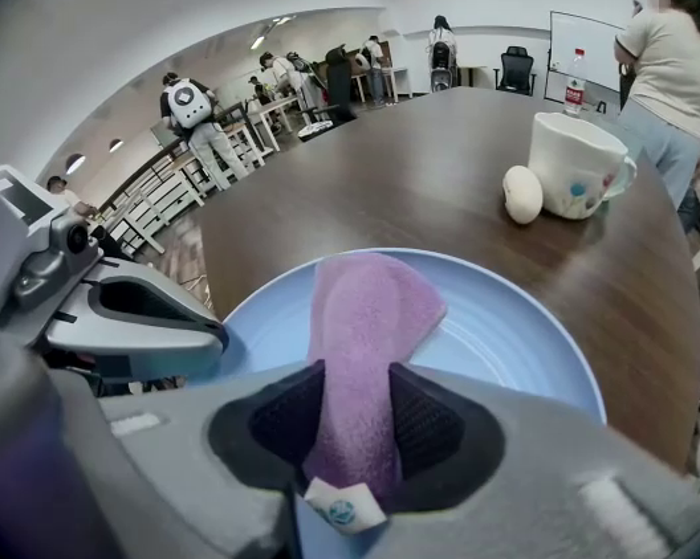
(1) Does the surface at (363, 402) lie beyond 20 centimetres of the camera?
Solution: No
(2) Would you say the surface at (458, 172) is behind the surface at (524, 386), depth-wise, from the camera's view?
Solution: Yes
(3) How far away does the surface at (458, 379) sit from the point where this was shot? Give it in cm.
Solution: 7.7 centimetres
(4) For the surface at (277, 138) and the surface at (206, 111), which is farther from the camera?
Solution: The surface at (277, 138)
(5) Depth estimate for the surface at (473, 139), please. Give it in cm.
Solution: 28.0 centimetres
